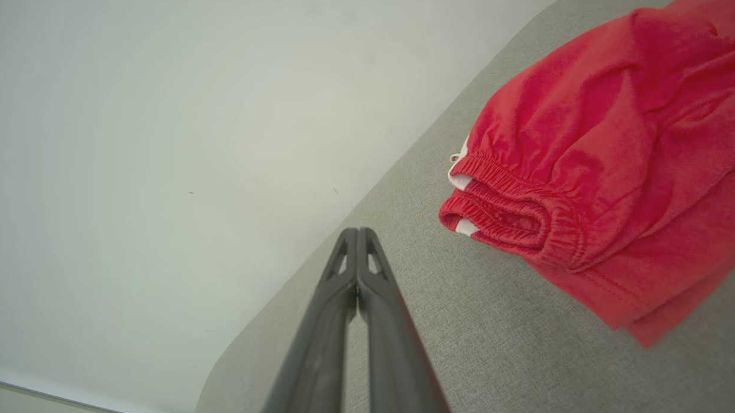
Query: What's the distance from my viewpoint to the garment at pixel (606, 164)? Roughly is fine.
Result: 14 centimeters.
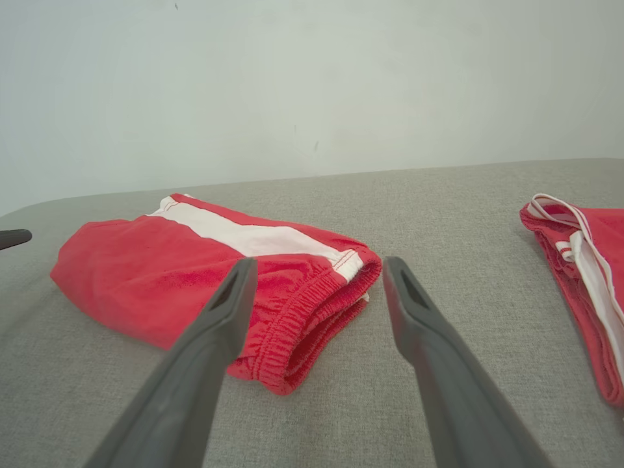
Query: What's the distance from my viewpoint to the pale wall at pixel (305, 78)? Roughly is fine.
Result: 53 centimeters.
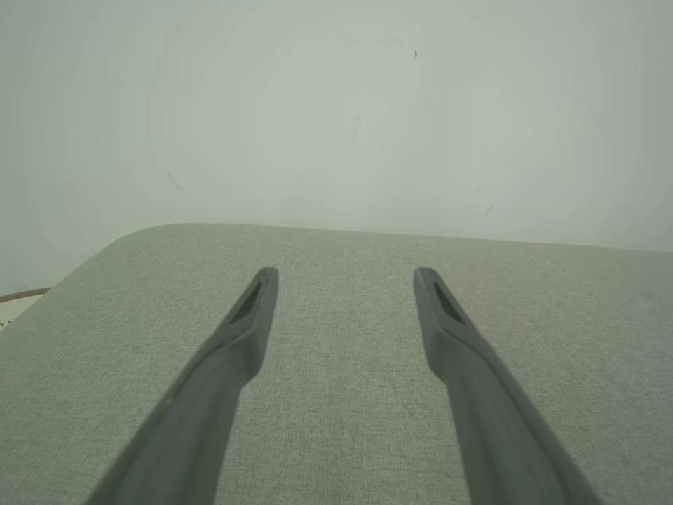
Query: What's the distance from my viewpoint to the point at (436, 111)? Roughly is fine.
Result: 55 centimeters.
